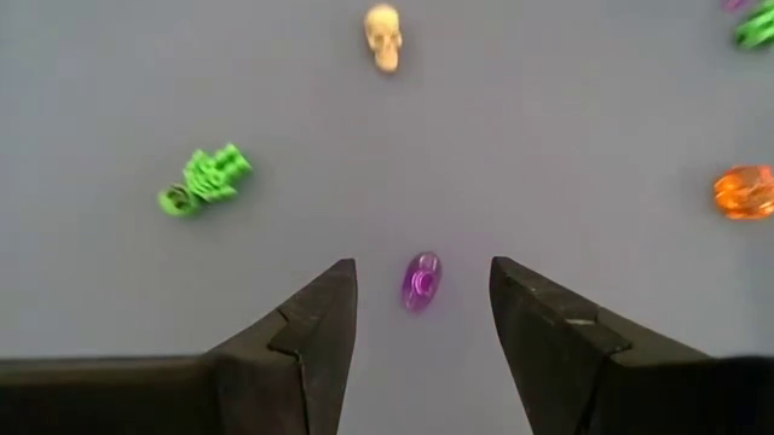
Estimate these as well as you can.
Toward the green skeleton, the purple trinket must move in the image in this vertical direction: up.
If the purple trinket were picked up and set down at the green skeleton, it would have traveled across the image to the left.
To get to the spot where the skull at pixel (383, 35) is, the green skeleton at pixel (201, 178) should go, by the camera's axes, 69 millimeters to the right, 60 millimeters up and 12 millimeters forward.
